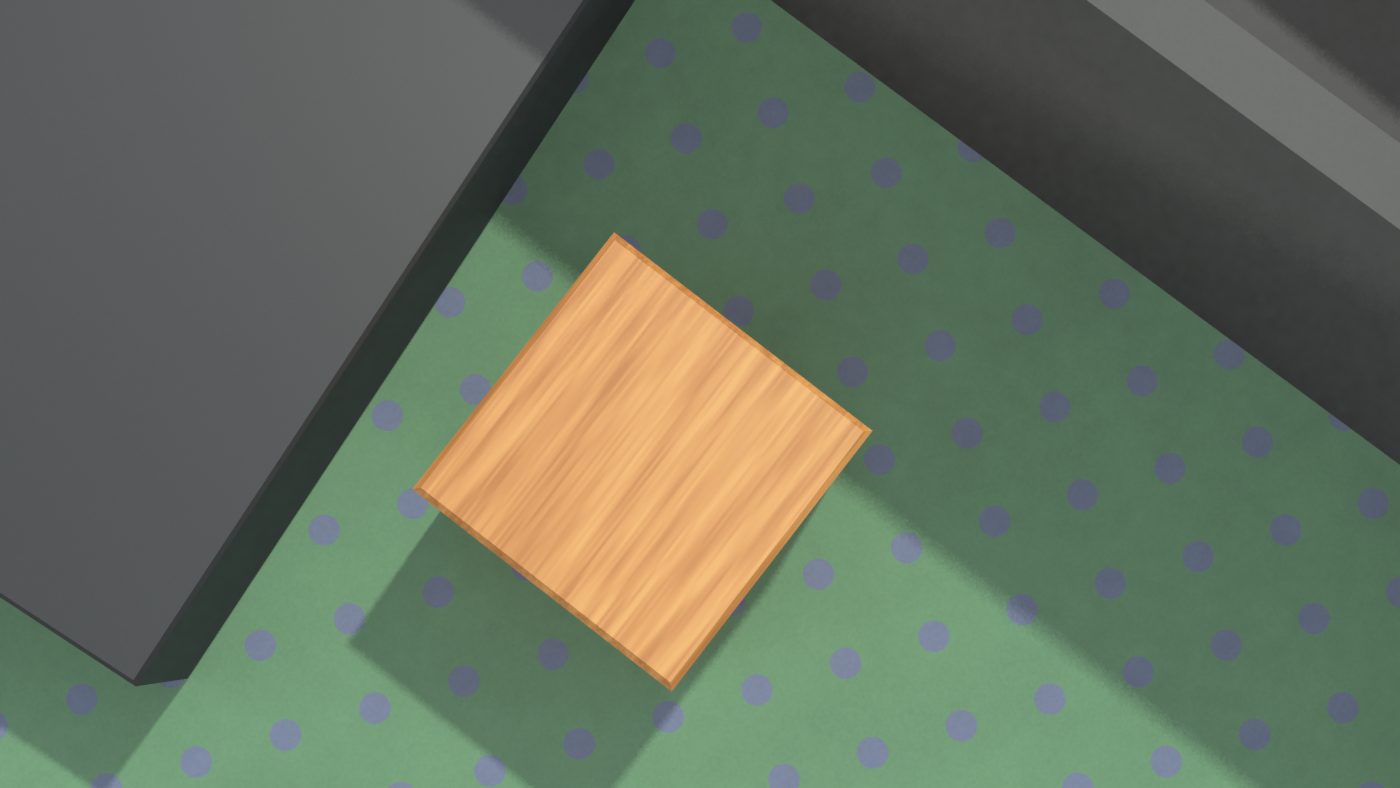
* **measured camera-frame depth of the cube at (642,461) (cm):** 39.6
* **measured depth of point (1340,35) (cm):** 45.6
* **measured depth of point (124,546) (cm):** 40.7
